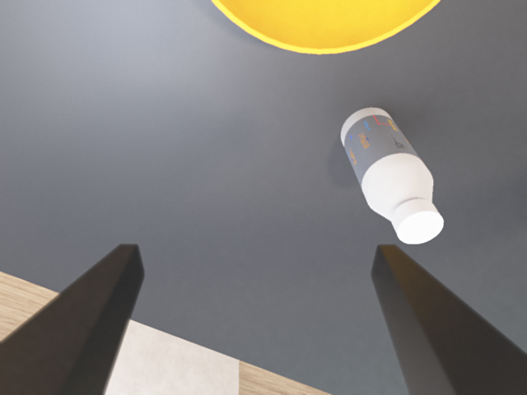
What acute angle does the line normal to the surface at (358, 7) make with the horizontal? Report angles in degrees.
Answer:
Around 30°.
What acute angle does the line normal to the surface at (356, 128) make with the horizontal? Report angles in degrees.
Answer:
Around 0°.
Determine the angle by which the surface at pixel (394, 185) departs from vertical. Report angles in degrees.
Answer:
Around 24°.
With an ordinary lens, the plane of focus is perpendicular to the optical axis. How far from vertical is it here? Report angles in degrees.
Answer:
Around 51°.
